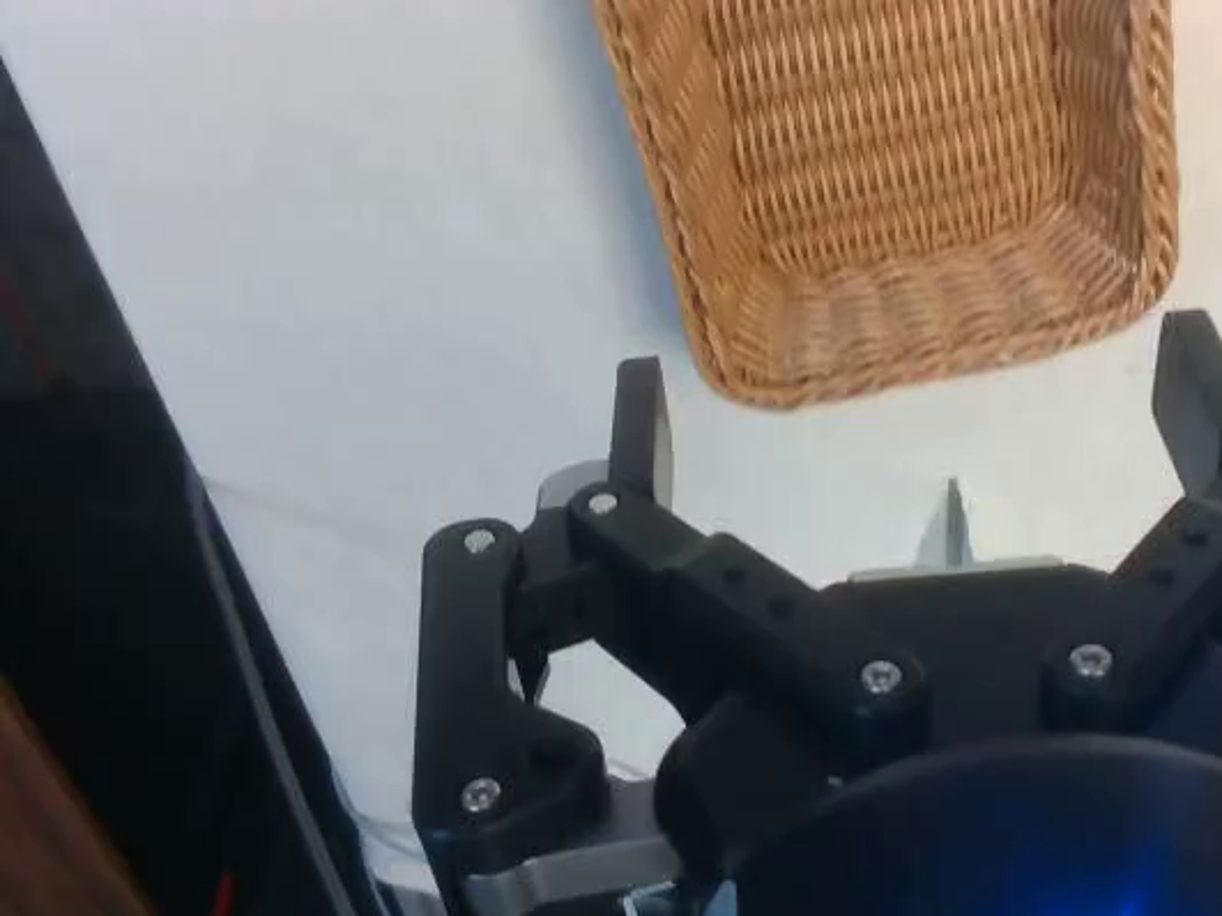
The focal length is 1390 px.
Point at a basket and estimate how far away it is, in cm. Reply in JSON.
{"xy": [912, 178], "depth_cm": 57.2}
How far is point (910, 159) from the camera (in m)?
0.566
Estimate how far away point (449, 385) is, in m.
0.666
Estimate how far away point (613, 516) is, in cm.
17.2
